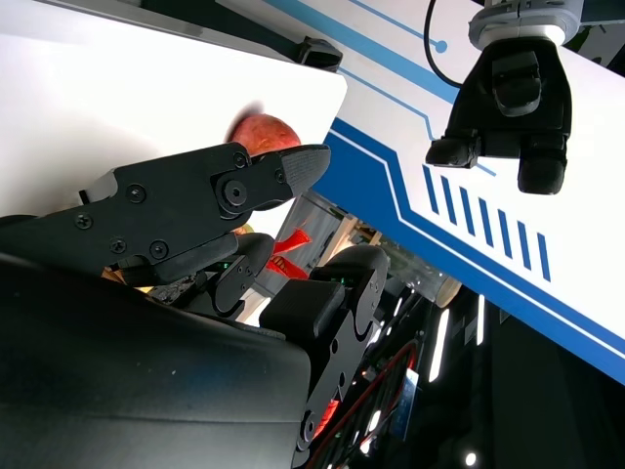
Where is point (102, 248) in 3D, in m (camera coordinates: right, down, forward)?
(-0.037, 0.002, 0.067)

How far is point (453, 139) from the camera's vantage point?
12.40 inches

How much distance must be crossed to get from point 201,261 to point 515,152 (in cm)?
29.1

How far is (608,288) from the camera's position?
879 mm

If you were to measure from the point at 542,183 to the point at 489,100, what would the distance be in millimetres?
79

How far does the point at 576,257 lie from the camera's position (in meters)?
0.87

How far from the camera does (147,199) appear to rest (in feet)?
0.24

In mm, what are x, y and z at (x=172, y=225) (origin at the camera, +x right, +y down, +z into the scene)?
(-28, -2, 76)

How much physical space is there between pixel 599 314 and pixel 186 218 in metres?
1.12

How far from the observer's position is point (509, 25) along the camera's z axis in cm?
29.1

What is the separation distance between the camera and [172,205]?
7.6cm

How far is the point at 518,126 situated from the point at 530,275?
2.539 feet

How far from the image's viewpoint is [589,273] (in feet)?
2.88

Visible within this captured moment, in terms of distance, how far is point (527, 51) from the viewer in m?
0.28

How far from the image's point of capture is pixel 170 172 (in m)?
0.07

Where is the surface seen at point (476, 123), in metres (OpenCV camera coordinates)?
(0.129, -0.091, 0.306)
